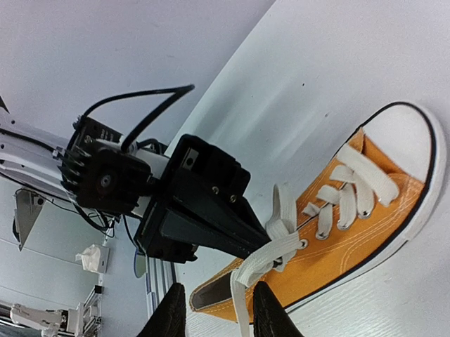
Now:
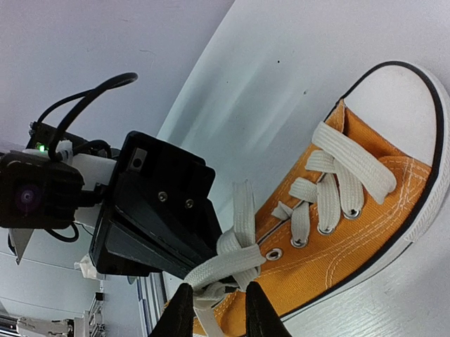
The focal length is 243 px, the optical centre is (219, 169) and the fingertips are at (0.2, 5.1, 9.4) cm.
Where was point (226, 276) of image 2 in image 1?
[279, 257]
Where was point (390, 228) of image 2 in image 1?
[392, 227]
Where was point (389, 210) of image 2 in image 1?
[392, 213]
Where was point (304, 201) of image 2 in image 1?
[329, 203]
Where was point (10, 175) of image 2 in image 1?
[98, 160]
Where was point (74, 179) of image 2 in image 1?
[145, 169]
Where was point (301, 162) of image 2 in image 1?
[326, 173]
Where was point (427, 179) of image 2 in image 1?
[421, 192]
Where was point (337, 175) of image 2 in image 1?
[356, 184]
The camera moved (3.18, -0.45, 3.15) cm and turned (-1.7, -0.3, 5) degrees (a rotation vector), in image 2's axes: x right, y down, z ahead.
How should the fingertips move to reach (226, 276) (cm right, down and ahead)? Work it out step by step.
Match in image 1: (279, 257)
Lens distortion: small
With the camera's turn undone = (279, 257) rotated by (1.7, 0.3, -5) degrees = (287, 244)
Disparity in x = 287 - 226 = 61 px
Pixels from centre = 287 - 219 = 68 px
Depth = (focal length · move right - pixels from centre · move ahead) / disparity = (243 · 3.18 - 68 · 3.15) / 61 = (772.74 - 214.2) / 61 = 558.54 / 61 = 9.2 cm
Right of the camera ≈ 0.3 cm
Down from the camera ≈ 4.4 cm
From the fingertips = (right, down, depth) - fingertips = (0.3, 4.4, 9.2) - (0.2, 5.1, 9.4) = (0.1, -0.7, -0.2) cm
Between the fingers? yes
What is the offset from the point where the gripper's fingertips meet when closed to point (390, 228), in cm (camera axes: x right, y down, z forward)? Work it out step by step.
Match in image 1: (392, 227)
Lens distortion: significant, but it mostly cancels in the depth
With the camera's turn undone = (392, 227) rotated by (1.7, 0.3, -5) degrees = (397, 204)
Disparity in y = 204 - 228 = -24 px
Pixels from centre = 204 - 169 = 35 px
Depth = (focal length · move down - pixels from centre · move ahead) / disparity = (243 · (-0.45) - 35 · 3.15) / (-24) = (-109.35 - 110.25) / (-24) = -219.6 / (-24) = 9.2 cm
Right of the camera ≈ 8.0 cm
Down from the camera ≈ 2.8 cm
From the fingertips = (right, down, depth) - fingertips = (8.0, 2.8, 9.2) - (0.2, 5.1, 9.4) = (7.8, -2.3, -0.2) cm
Between the fingers? no
